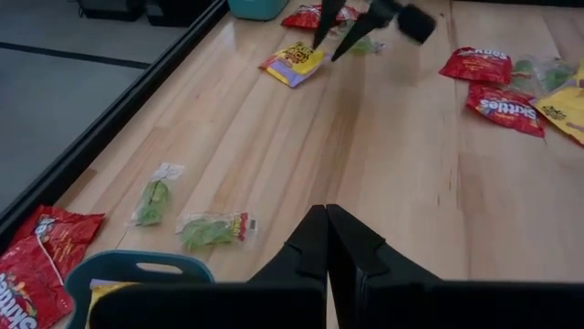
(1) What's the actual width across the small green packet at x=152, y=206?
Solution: roughly 0.026 m
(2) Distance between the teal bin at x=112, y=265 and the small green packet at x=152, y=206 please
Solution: I get 0.089 m.
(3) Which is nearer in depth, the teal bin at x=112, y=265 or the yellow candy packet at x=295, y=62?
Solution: That's the teal bin.
